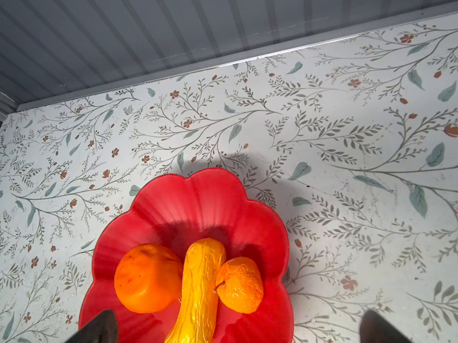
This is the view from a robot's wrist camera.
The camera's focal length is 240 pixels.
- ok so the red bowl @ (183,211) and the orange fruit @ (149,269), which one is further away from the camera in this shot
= red bowl
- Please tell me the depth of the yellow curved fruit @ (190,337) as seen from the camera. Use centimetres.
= 24.2
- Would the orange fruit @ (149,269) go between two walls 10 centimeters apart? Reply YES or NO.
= YES
